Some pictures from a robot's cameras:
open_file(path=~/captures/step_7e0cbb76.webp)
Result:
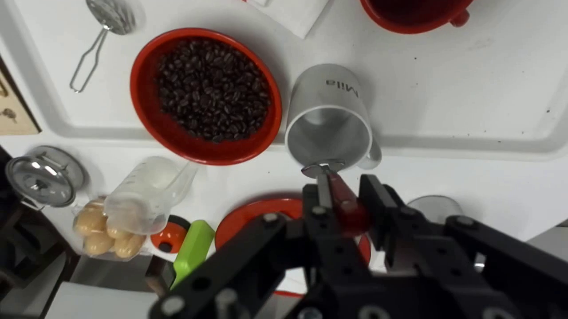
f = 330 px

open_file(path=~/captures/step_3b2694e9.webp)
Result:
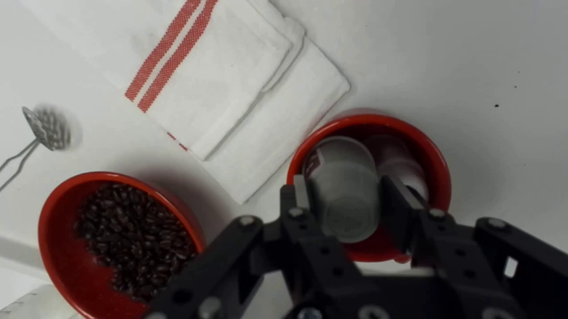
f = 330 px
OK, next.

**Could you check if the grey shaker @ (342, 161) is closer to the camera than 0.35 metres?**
Yep

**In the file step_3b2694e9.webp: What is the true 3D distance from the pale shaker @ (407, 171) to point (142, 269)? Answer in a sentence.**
The Euclidean distance from the pale shaker @ (407, 171) to point (142, 269) measures 0.259 metres.

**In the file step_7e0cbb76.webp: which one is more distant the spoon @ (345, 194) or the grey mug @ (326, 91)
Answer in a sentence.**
Between the spoon @ (345, 194) and the grey mug @ (326, 91), the more distant from the lens is the grey mug.

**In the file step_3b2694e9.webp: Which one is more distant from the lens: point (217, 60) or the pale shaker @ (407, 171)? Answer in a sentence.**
As for point (217, 60) and the pale shaker @ (407, 171), the farther away is point (217, 60).

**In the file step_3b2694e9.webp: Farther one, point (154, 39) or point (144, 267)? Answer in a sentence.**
Out of point (154, 39) and point (144, 267), the one further from the camera is point (144, 267).

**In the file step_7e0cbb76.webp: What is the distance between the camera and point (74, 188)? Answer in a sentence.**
Measured from the camera, point (74, 188) is 0.490 metres away.

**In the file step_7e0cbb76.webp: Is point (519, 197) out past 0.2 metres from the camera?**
Yep

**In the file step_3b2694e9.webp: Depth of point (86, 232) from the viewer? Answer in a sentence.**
Relative to the camera, point (86, 232) sits at a depth of 0.311 metres.

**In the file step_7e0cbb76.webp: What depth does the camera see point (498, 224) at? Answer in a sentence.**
The estimated depth of point (498, 224) from the camera is 0.487 metres.

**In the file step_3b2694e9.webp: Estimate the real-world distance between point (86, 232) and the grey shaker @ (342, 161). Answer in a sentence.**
Point (86, 232) and the grey shaker @ (342, 161) are 0.272 metres apart.

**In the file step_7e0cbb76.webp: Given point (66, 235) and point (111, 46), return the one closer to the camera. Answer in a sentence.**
In the depth comparison of point (66, 235) and point (111, 46), the closer one is point (111, 46).

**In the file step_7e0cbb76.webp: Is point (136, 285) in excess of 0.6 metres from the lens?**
Yep

